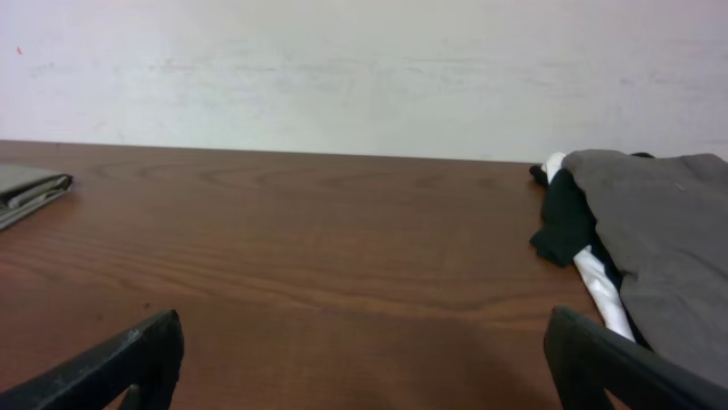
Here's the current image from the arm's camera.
the white wall at (364, 68) observed depth: 22 inches.
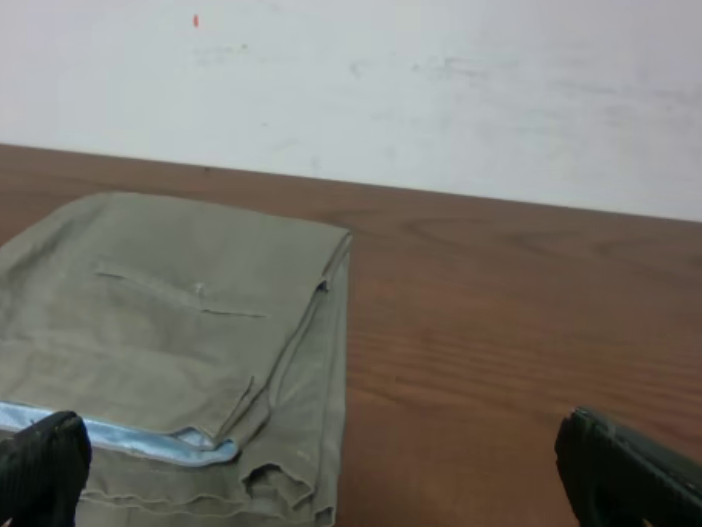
the surface at (518, 480) observed depth: 11 inches.
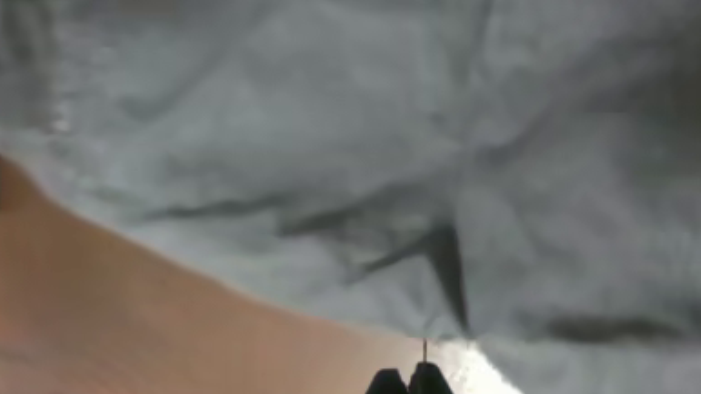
the grey cloth at (609, 109) observed depth: 6 inches.
